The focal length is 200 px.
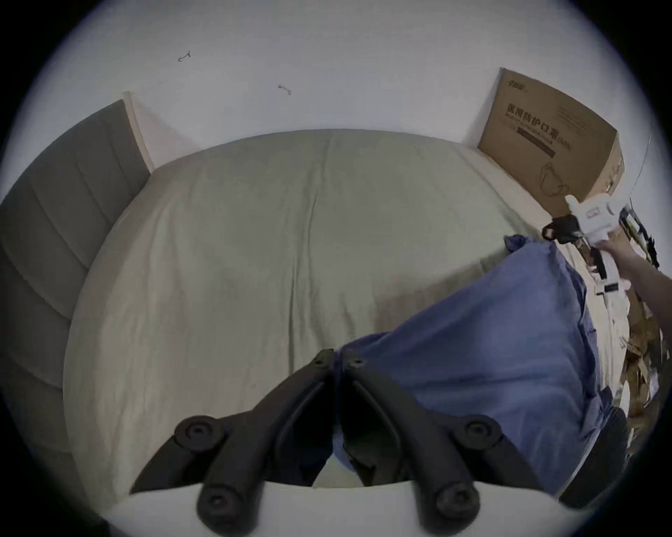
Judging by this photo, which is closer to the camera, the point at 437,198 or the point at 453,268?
the point at 453,268

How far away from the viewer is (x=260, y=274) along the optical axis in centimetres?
24.2

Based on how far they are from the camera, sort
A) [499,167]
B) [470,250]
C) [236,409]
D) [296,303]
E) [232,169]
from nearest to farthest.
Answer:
1. [236,409]
2. [296,303]
3. [470,250]
4. [232,169]
5. [499,167]

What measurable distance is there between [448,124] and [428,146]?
0.880 ft

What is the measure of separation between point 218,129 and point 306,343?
783 mm

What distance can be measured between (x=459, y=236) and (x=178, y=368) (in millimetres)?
453

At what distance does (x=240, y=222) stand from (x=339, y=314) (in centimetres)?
22.1

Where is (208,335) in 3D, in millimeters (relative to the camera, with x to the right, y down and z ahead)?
(-148, 76, 192)

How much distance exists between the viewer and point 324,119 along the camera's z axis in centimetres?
59.3

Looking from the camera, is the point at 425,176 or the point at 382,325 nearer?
the point at 382,325

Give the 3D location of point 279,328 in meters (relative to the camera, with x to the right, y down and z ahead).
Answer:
(-0.062, 0.064, 0.203)

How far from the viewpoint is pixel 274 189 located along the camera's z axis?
1.169 feet

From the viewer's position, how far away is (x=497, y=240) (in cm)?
30.5

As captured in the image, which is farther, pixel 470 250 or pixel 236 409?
pixel 470 250

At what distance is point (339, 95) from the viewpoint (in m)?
0.526

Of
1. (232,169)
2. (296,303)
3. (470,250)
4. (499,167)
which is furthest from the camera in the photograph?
(499,167)

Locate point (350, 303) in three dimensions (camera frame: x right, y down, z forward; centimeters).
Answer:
(1.6, 3.9, 22.4)

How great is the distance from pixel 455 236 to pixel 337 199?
216 mm

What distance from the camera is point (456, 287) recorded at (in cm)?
24.1

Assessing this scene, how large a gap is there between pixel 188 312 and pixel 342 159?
17.82 inches

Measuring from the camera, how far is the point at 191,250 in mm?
264

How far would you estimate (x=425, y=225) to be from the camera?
12.18 inches

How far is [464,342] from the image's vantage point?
17.8 centimetres
